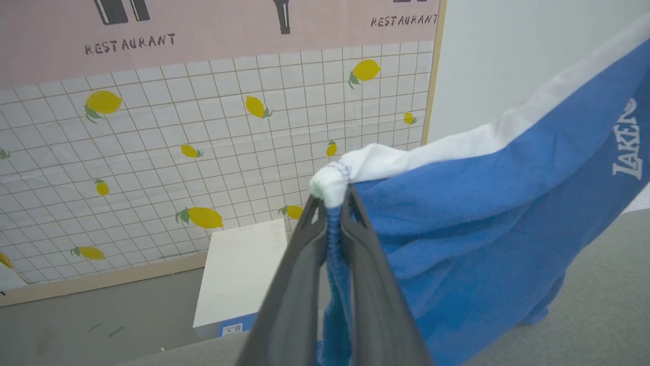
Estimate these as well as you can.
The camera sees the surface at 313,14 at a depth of 53 cm.
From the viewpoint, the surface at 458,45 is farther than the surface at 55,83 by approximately 35 cm.
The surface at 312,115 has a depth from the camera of 64 cm.
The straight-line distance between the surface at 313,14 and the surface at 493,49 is 71 cm.
